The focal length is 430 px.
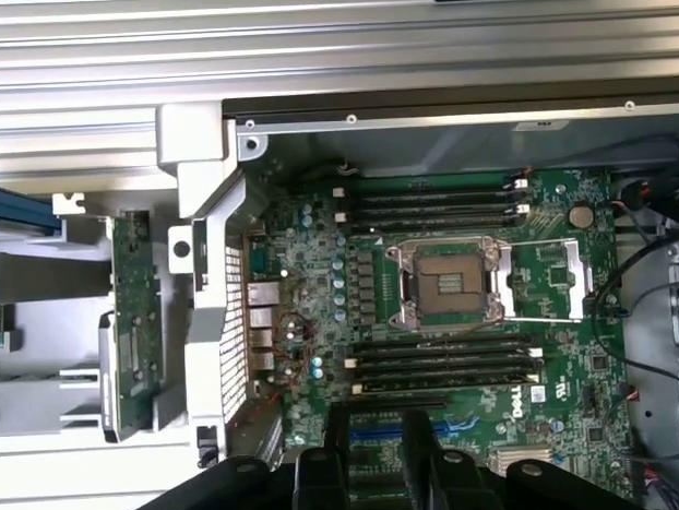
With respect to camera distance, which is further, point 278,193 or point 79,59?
point 79,59

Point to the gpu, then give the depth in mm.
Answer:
(134, 308), 315 mm

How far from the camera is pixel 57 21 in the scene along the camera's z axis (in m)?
0.390

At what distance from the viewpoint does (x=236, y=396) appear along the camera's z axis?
28.9 centimetres

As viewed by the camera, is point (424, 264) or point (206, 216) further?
point (424, 264)

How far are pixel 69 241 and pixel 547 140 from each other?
35.8 cm

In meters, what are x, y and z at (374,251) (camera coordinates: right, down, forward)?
(0.029, -0.003, 0.356)

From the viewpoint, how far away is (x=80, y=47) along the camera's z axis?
388 millimetres

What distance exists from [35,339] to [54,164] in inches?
6.11

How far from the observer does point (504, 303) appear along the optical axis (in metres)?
0.344

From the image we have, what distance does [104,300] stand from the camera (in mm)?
370

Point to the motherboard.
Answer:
[560, 264]

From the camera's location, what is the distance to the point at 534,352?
1.097ft

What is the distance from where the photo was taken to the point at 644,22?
0.389 meters

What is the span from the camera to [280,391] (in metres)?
0.352

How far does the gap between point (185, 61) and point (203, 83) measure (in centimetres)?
2.7

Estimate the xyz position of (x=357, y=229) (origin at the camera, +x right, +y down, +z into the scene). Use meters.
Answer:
(0.015, -0.021, 0.355)

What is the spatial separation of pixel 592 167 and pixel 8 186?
0.504m

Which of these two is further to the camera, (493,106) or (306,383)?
(306,383)
